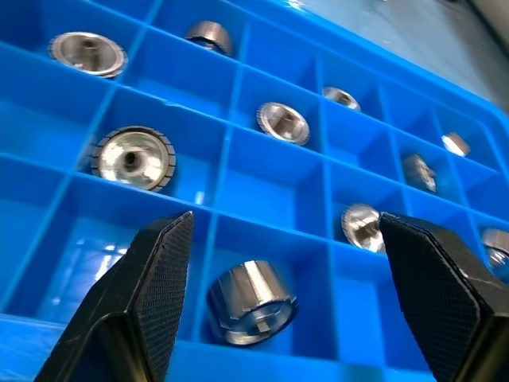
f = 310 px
the roller distance from viewpoint = 5 inches
